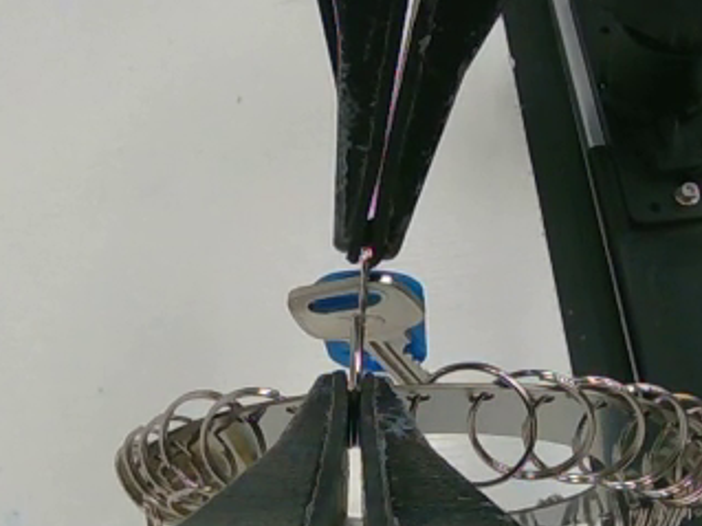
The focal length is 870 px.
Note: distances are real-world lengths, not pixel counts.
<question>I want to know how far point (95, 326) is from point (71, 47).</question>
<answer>Approx. 0.226 meters</answer>
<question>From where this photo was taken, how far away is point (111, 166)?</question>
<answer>Approx. 0.557 meters</answer>
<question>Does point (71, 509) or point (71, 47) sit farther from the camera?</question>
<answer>Point (71, 47)</answer>
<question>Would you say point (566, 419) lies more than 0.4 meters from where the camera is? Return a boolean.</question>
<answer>False</answer>
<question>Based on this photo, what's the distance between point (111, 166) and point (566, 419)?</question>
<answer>Approx. 0.448 meters</answer>
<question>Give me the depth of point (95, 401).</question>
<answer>Approx. 0.475 meters</answer>
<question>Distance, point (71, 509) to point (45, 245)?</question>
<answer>Approx. 0.168 meters</answer>
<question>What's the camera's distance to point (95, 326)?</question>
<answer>Approx. 0.499 meters</answer>
